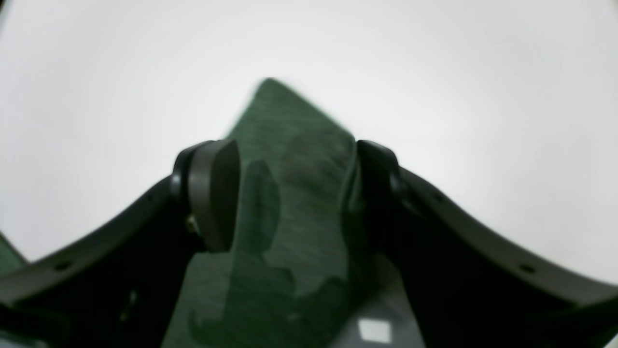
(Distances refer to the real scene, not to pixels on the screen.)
Q1. Kindly provide the distance between the spot at (x=34, y=234) and the spot at (x=543, y=99).
A1. approx 11.6 inches

Q2. I want to know how far the spot at (x=611, y=45) is from the spot at (x=460, y=20).
A2. It comes to 2.0 inches.

Q3. Next: depth of the spot at (x=99, y=33) minus depth of the spot at (x=611, y=45).
A3. Approximately 3.1 inches.

Q4. More than 9 inches between the camera and the spot at (x=595, y=19)? (Y/N)
A4. N.

Q5. Depth of the spot at (x=127, y=42) from the viewer?
A5. 6.4 inches from the camera.

Q6. Find the distance between the spot at (x=34, y=234) and the camera.
A6. I'd estimate 7.0 inches.

Q7. What's the distance to the spot at (x=543, y=99) from the camera position?
A7. Maybe 3.8 inches.

